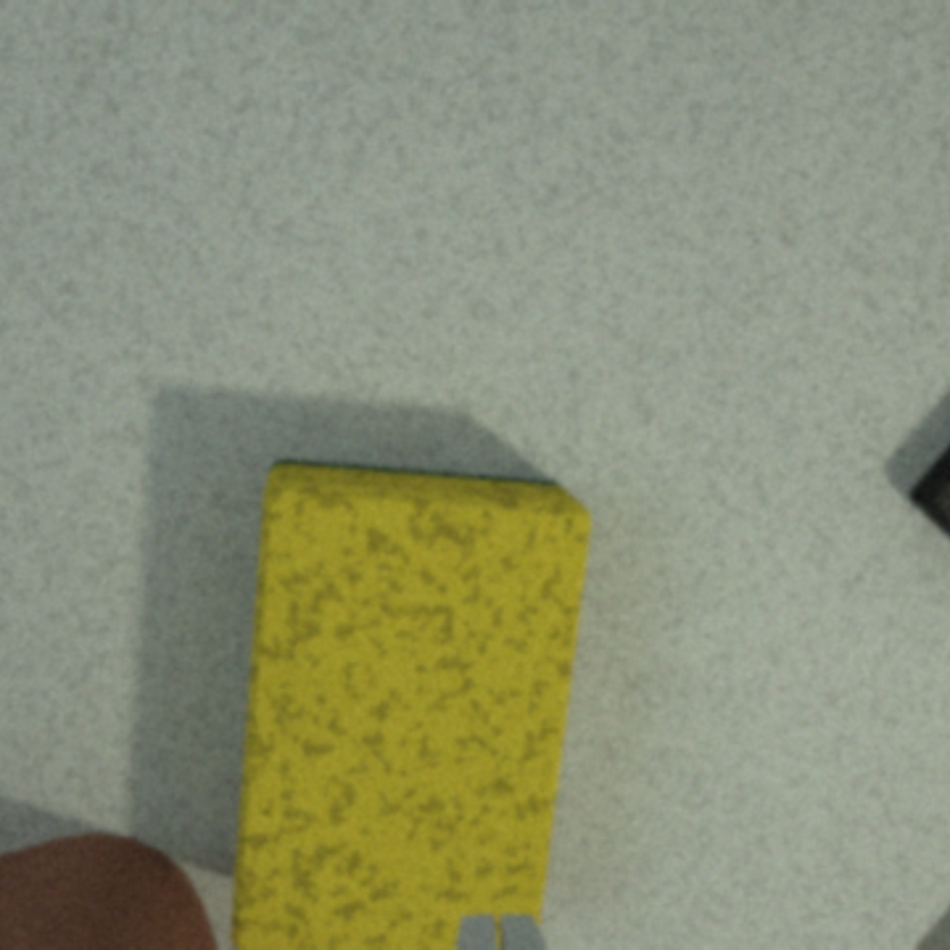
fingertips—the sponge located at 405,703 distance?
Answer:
Around 4.5 inches
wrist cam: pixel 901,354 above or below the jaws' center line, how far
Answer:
1.1 inches up
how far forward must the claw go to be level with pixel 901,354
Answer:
Around 6.3 inches
